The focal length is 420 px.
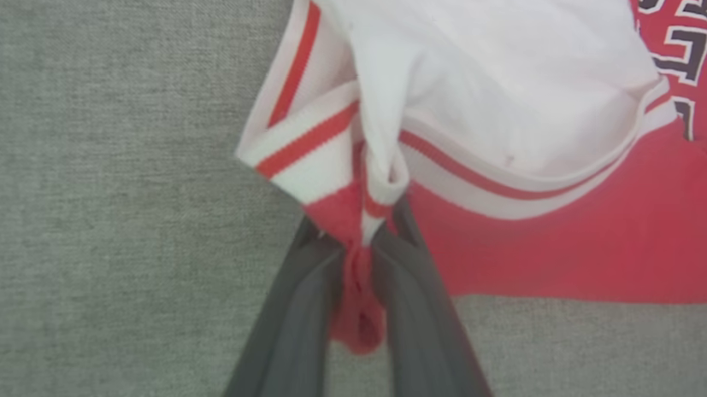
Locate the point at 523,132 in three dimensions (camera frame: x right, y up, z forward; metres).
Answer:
(0.052, 0.020, 0.125)

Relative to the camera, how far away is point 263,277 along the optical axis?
142mm

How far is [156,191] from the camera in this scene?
136 millimetres

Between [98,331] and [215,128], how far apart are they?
0.232 feet

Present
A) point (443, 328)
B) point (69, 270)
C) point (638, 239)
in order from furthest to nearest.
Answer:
point (638, 239), point (69, 270), point (443, 328)

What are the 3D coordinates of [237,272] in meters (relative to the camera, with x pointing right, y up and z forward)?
(-0.037, -0.023, 0.141)

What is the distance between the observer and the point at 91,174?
133 millimetres

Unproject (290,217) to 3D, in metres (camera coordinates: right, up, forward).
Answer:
(-0.021, -0.006, 0.144)

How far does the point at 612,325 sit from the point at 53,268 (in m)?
0.204

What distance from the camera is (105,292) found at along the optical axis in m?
0.134

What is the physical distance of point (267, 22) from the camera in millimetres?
143

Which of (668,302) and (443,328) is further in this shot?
(668,302)

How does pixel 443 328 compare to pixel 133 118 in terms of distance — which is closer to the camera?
pixel 443 328

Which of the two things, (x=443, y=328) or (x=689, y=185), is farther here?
(x=689, y=185)

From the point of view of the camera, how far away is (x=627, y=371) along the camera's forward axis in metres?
0.177

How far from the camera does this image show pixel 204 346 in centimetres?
13.9

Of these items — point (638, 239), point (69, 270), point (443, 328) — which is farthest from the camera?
point (638, 239)

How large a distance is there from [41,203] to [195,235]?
4.6 centimetres

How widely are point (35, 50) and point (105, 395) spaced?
0.357 ft

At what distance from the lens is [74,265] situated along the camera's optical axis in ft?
0.433

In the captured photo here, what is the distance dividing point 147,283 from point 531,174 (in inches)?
4.81

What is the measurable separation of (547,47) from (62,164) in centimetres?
16.3

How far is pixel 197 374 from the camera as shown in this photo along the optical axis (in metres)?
0.140
